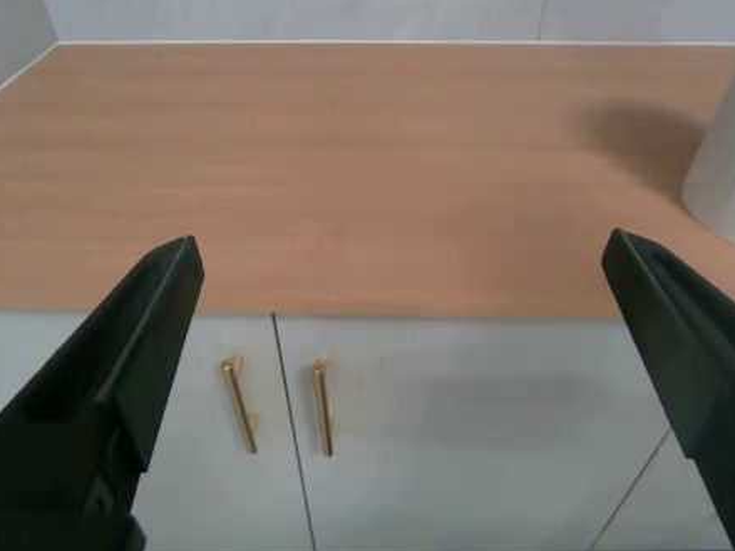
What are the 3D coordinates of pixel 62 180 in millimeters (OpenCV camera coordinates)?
(-321, -101, 569)

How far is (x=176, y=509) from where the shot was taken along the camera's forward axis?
773mm

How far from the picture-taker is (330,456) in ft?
1.908

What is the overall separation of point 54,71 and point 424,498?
81.3 centimetres

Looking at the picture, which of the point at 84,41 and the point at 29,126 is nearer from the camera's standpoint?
the point at 29,126

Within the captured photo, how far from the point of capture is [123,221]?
1.677 feet

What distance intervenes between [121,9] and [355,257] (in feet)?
2.245

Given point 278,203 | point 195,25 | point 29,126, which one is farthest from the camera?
point 195,25

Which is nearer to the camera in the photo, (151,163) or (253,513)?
(151,163)

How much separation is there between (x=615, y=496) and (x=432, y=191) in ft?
1.542

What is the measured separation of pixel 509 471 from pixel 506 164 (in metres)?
0.360

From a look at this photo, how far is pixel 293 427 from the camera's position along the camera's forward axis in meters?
0.592

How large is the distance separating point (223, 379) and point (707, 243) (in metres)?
0.462

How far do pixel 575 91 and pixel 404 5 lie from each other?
303 millimetres

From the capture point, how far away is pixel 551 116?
0.683m

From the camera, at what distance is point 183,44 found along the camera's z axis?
88.9cm

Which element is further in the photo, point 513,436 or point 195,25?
point 195,25

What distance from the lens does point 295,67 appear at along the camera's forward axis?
31.89 inches

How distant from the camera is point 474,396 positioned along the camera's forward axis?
0.535 meters

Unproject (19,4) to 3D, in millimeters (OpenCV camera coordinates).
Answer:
(-501, -390, 773)

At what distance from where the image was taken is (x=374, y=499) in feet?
2.400

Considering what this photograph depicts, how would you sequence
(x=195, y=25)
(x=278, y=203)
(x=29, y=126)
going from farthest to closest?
1. (x=195, y=25)
2. (x=29, y=126)
3. (x=278, y=203)

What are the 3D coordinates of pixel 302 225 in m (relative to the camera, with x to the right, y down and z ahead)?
(-0.061, -0.047, 0.504)
